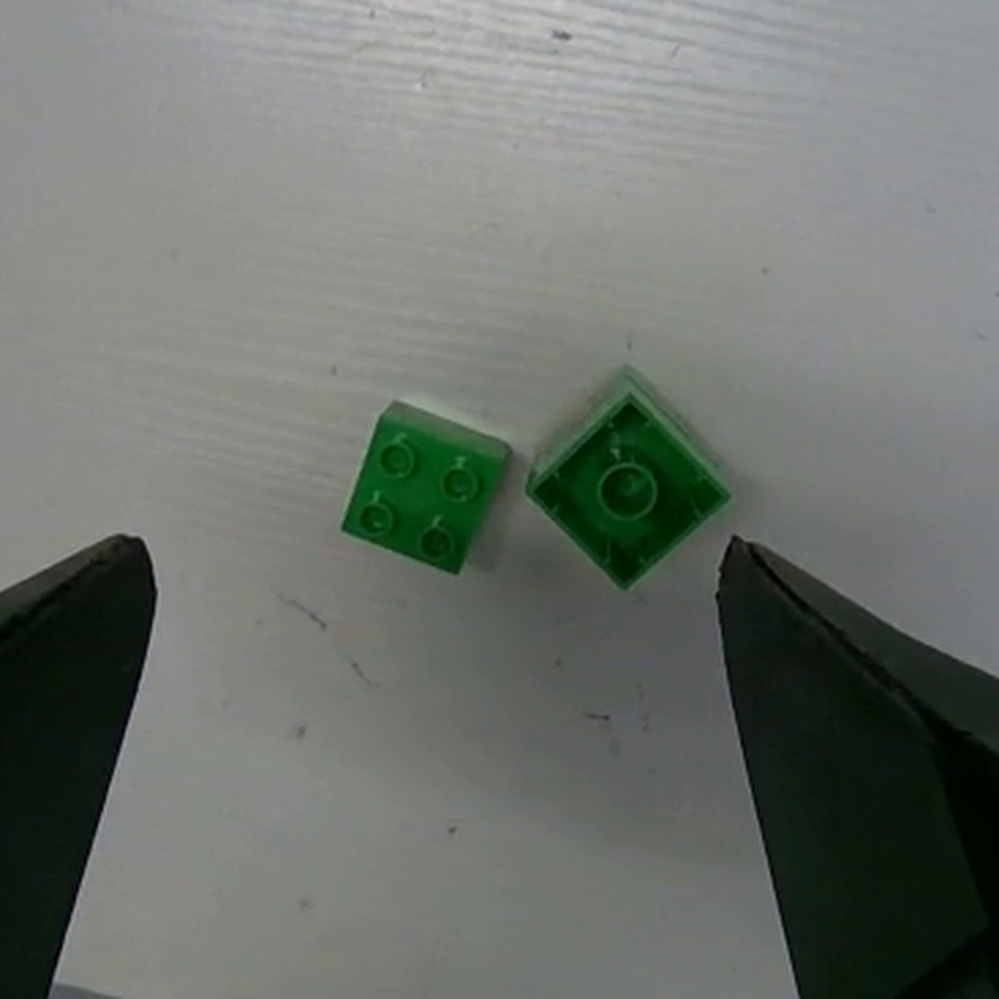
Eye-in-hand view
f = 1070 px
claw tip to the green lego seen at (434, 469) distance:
10.7 cm
